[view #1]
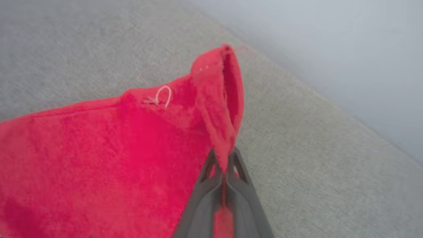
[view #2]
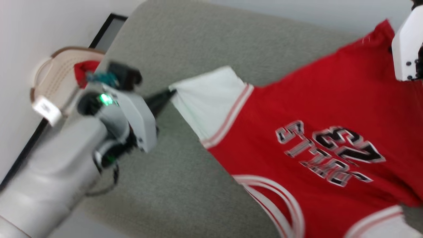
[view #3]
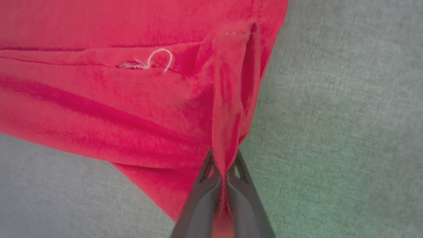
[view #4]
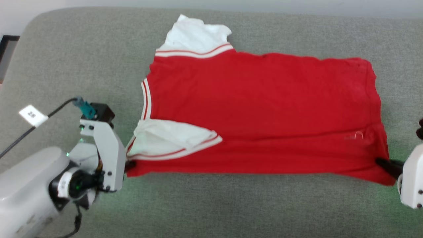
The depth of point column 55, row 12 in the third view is one hundred fifty-five millimetres.
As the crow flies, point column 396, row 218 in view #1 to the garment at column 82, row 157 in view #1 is two hundred eighty-nine millimetres.
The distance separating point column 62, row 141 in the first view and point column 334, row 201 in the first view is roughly two hundred fifty millimetres.
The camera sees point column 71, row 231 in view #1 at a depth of one hundred sixty millimetres.
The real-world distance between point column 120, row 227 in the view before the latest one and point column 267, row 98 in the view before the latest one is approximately one hundred thirty-eight millimetres.
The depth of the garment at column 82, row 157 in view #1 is one hundred eighty millimetres.
